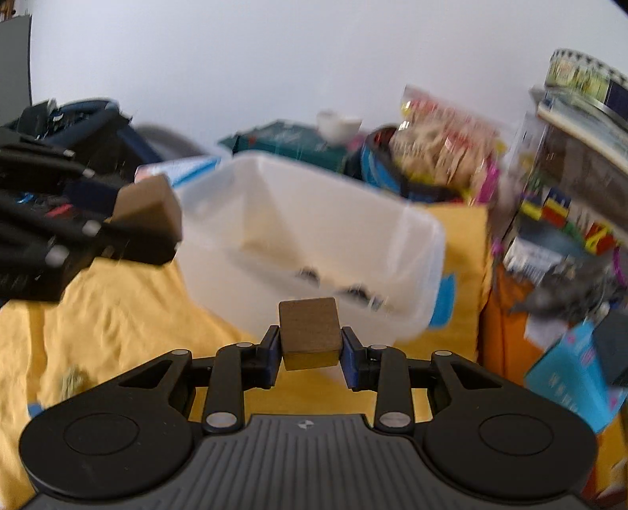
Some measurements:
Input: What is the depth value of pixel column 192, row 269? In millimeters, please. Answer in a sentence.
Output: The z-distance from the camera to pixel column 192, row 269 is 301mm.
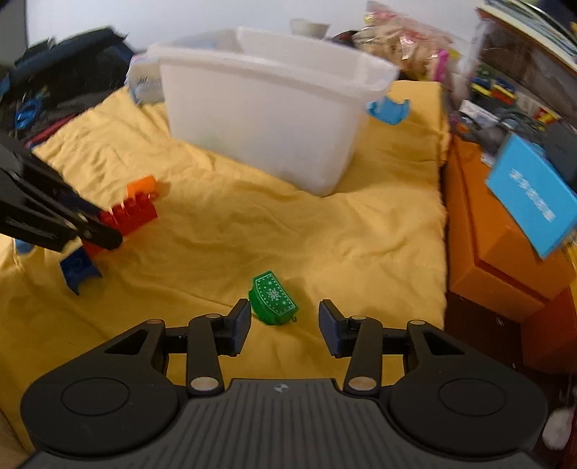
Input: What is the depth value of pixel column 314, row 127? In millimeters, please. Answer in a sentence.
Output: The z-distance from the camera to pixel column 314, row 127 is 235mm.
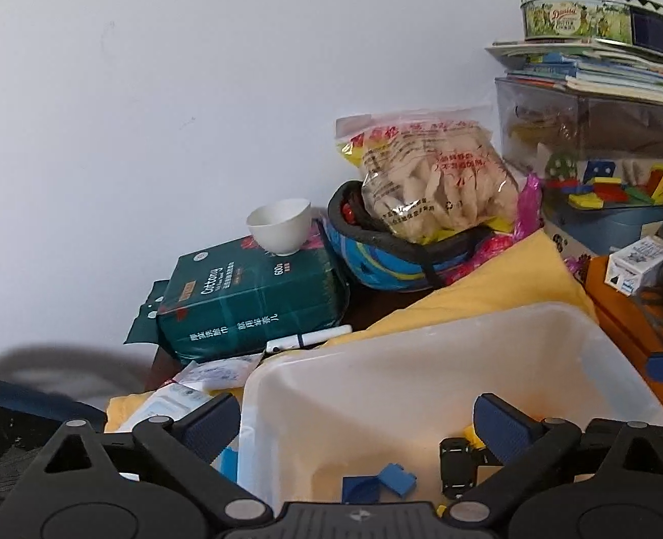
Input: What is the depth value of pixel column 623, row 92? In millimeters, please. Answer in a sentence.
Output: The z-distance from the camera to pixel column 623, row 92 is 303mm.
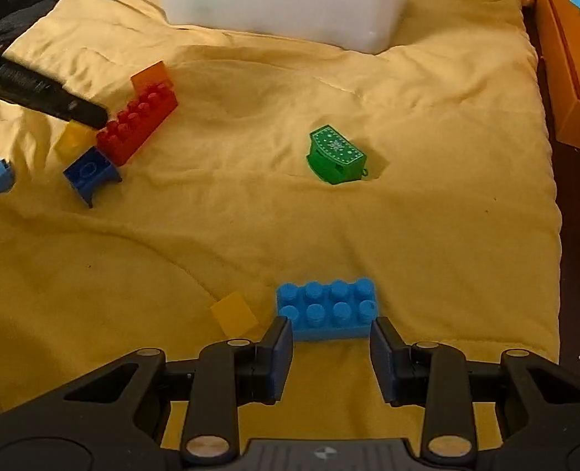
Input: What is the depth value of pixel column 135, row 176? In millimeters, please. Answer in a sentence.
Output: The z-distance from the camera to pixel column 135, row 176 is 279mm.
